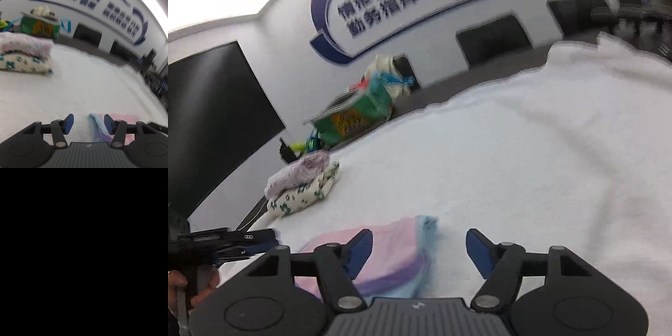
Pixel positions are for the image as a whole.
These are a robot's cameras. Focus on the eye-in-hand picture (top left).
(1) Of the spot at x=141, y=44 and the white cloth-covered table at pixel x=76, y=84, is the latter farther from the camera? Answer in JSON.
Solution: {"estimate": false}
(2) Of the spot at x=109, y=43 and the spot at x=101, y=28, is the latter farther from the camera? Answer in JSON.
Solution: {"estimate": false}
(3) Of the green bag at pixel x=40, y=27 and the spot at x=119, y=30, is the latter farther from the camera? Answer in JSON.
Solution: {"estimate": true}
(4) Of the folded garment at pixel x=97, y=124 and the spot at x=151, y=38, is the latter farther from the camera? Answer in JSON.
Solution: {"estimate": true}
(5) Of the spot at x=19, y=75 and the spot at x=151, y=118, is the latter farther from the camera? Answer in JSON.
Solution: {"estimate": true}
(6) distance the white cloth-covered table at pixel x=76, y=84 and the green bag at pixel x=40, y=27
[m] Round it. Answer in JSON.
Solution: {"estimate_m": 0.5}
